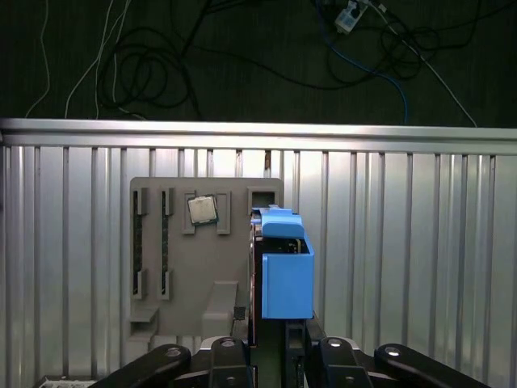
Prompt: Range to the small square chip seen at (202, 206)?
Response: 42.4 centimetres

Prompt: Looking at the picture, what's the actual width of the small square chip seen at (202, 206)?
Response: 3.5 centimetres

